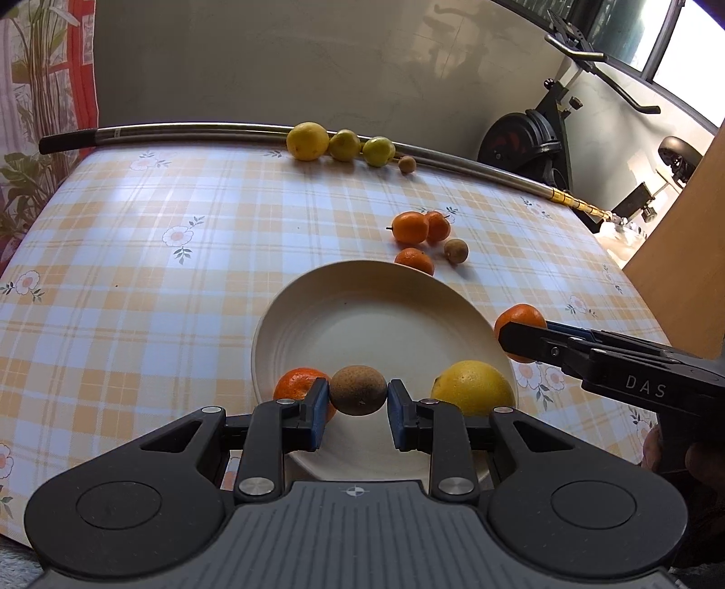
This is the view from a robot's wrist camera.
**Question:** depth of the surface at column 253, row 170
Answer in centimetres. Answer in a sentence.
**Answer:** From where the picture was taken, the surface at column 253, row 170 is about 39.4 centimetres away.

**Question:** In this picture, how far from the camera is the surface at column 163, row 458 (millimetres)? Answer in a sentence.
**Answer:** Measured from the camera, the surface at column 163, row 458 is 61 millimetres away.

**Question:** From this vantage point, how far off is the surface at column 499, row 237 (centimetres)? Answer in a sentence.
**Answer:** The z-distance from the camera to the surface at column 499, row 237 is 43.0 centimetres.

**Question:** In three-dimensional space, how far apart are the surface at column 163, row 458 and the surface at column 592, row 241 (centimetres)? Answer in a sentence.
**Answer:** In the real scene, the surface at column 163, row 458 and the surface at column 592, row 241 are separated by 71.3 centimetres, point to point.

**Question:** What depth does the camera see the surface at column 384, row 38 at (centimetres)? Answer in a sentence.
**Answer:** The estimated depth of the surface at column 384, row 38 from the camera is 106.6 centimetres.

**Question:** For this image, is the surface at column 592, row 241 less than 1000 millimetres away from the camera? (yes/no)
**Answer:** Yes

